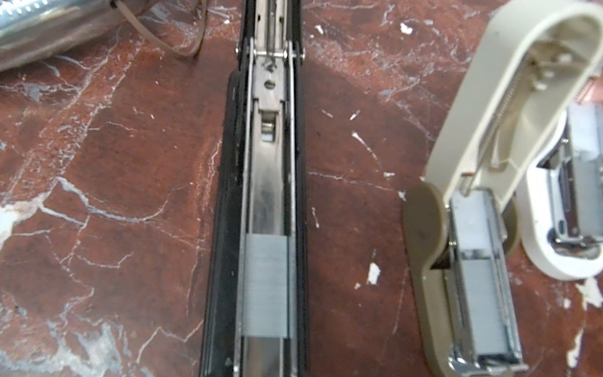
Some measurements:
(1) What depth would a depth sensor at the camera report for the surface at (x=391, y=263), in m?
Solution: 0.135 meters
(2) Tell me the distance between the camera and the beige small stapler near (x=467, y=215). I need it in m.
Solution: 0.124 meters
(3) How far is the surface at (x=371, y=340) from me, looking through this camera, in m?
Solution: 0.124 meters
